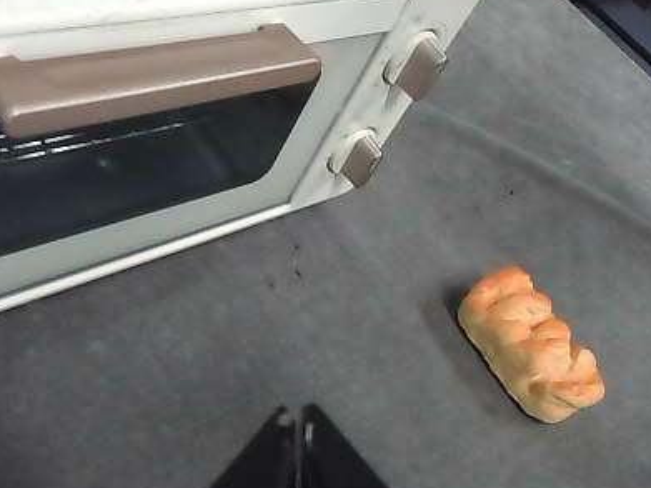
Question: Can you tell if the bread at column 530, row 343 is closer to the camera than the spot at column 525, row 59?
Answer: Yes.

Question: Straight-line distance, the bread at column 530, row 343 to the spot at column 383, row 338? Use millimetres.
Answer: 94 mm.

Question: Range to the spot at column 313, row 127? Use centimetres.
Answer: 42.2 cm.

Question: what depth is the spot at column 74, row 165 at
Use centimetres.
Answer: 41.7 cm.

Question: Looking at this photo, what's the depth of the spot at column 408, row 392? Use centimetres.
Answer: 47.6 cm.

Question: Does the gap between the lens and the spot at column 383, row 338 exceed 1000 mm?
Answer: No.

